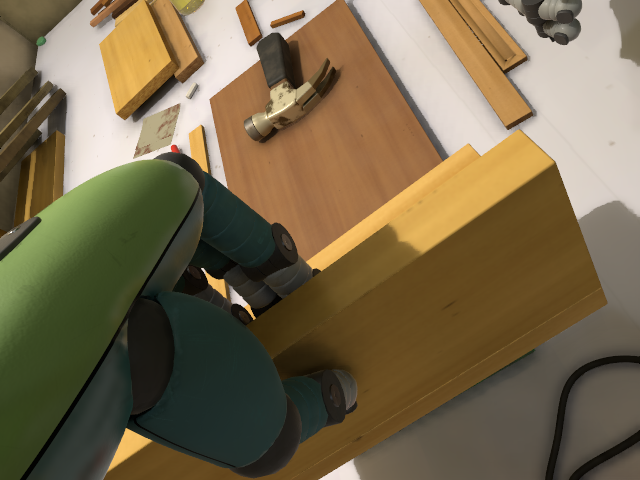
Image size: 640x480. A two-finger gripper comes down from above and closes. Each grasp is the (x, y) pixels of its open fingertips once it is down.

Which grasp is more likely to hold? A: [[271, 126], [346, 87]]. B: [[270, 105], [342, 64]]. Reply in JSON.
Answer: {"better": "B", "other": "finger_hits_object"}

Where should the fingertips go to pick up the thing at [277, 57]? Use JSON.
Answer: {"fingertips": [[268, 92], [341, 63]]}

